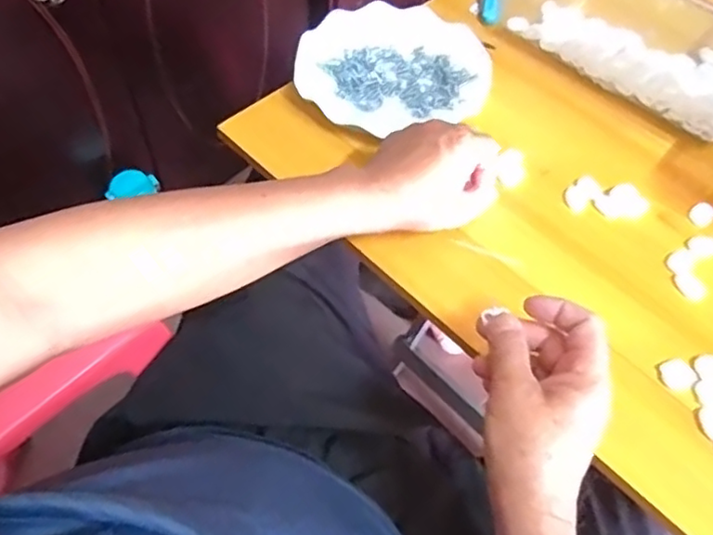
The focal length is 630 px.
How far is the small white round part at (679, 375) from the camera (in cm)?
45.7
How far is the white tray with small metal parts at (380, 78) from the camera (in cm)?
62.8
